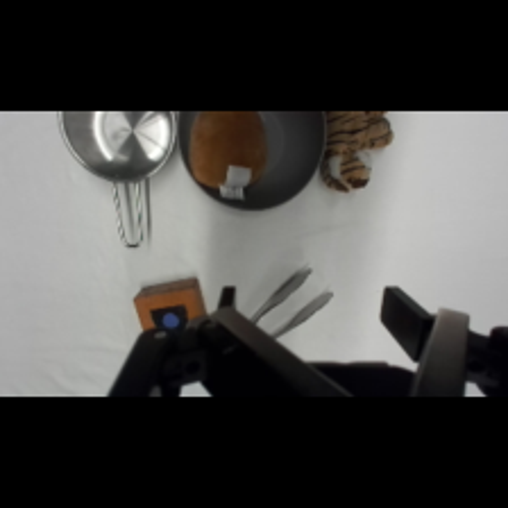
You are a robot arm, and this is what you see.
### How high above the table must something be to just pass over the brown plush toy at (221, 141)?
3.5 inches.

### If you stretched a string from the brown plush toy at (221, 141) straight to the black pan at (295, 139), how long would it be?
4.9 inches.

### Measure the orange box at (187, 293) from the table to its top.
1.5 inches.

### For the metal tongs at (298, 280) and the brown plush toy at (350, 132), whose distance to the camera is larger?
The metal tongs.

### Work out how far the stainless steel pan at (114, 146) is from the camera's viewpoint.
14.7 inches.

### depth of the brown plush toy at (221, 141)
11.8 inches.

